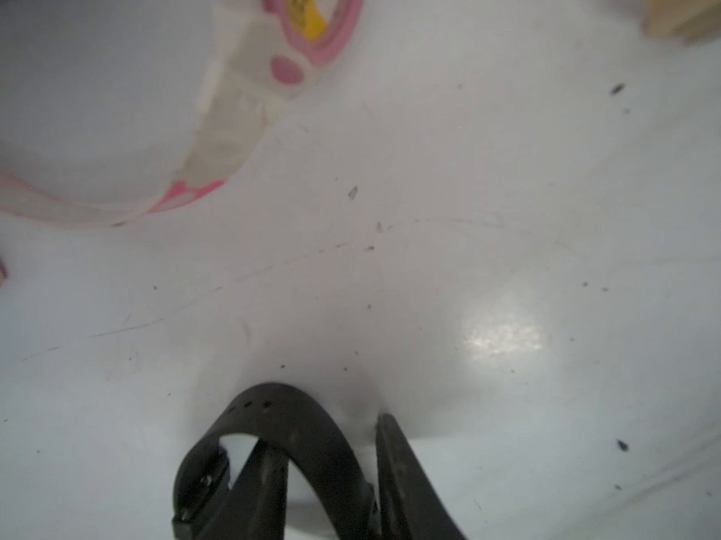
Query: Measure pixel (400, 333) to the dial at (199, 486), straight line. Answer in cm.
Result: 8.5 centimetres
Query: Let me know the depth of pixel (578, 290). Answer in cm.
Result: 7.8 centimetres
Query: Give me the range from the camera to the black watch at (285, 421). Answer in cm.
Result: 8.4 centimetres
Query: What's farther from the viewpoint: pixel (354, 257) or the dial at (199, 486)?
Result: The dial at (199, 486)
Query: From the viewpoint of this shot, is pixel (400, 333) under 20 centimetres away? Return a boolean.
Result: True
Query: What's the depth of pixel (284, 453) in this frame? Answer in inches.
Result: 3.1 inches
